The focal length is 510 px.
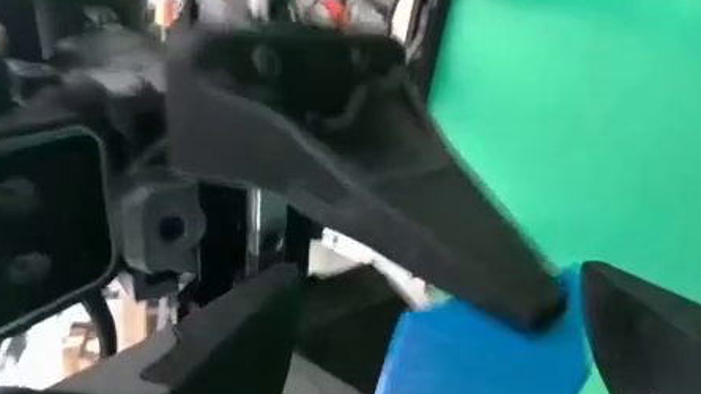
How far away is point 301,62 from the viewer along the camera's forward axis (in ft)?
0.351

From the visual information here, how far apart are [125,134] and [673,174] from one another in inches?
11.43

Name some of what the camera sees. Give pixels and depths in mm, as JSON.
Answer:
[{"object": "blue block", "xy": [476, 371], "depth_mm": 78}]

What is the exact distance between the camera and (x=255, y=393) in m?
0.084

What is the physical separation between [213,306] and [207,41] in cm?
4.8

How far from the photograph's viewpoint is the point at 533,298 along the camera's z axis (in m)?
0.078

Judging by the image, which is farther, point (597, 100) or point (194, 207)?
point (597, 100)

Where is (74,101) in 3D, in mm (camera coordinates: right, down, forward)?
(-61, -21, 118)

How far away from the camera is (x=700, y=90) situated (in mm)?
269

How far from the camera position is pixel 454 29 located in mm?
558

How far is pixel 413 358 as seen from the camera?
0.260 feet

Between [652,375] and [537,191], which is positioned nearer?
[652,375]

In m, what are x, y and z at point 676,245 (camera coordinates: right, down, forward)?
(0.189, 0.028, 0.282)

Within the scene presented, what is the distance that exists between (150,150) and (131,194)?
0.011 m

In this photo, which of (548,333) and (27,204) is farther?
(27,204)

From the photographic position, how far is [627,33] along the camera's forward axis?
1.046 feet

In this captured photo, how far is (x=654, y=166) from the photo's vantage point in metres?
0.297

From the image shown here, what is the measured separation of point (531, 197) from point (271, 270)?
1.178ft
